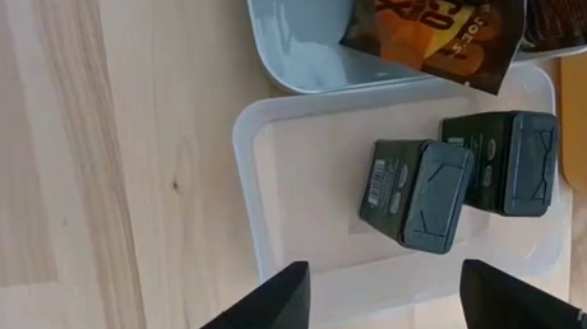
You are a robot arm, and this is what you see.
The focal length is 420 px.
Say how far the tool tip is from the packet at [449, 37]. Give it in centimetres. Approximately 15.6 cm.
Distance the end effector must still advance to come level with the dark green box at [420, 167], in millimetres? Approximately 112 mm.
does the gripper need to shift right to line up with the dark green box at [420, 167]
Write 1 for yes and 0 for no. 1
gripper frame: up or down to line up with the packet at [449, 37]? Up.
